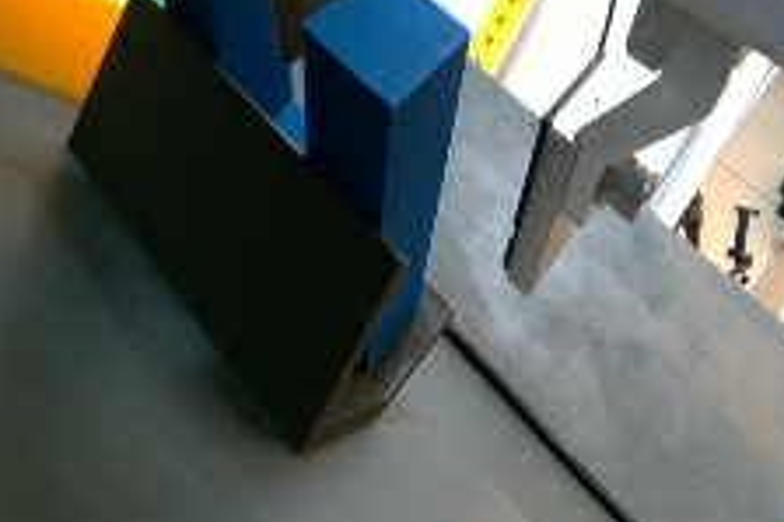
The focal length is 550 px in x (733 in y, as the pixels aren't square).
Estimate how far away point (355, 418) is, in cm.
17.7
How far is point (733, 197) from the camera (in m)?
4.448
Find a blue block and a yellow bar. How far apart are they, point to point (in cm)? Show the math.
Blue block: pixel (383, 64), depth ≈ 12.7 cm
Yellow bar: pixel (15, 1), depth ≈ 18.9 cm
Offset across the image ≈ 13.0 cm
Depth offset = 18.9 − 12.7 = 6.2 cm
Distance = √(offset across the image² + depth offset²) = √(13.0² + 6.2²) = 14.4 cm
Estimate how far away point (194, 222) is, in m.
0.166
